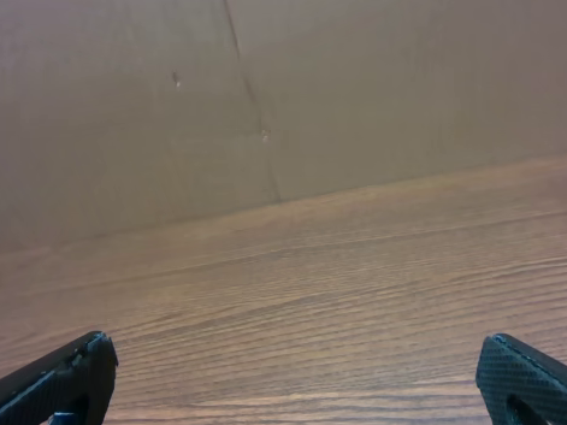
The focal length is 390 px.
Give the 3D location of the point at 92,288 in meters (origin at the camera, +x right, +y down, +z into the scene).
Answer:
(-0.265, 0.105, 0.548)

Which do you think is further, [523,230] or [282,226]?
[282,226]

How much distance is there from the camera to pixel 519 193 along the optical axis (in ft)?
1.62

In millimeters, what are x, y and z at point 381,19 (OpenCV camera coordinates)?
(131, -258, 516)

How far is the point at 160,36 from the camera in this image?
21.70 inches

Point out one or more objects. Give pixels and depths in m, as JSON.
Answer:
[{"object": "brown cardboard wall", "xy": [275, 93], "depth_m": 0.573}]

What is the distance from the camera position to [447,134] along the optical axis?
575 mm

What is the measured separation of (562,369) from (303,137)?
1.801 feet

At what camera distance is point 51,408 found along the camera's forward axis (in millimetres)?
74

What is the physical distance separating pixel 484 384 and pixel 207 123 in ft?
1.85

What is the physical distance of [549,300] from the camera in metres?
0.32

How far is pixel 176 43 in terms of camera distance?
1.816 ft

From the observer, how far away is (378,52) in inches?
21.03

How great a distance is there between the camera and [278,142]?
1.989 ft

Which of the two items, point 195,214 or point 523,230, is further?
point 195,214

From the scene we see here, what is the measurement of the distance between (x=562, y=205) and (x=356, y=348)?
314mm

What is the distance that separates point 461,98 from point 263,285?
387mm
